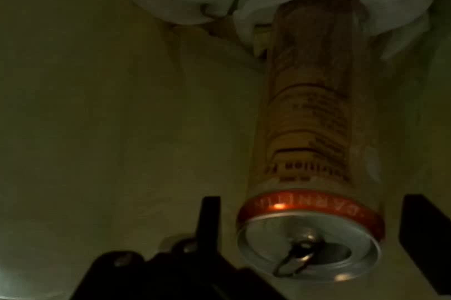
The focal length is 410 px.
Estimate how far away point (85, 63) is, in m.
0.197
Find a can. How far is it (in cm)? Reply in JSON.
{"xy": [311, 224], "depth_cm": 13.8}
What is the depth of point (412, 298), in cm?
16.8
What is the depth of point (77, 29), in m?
0.193
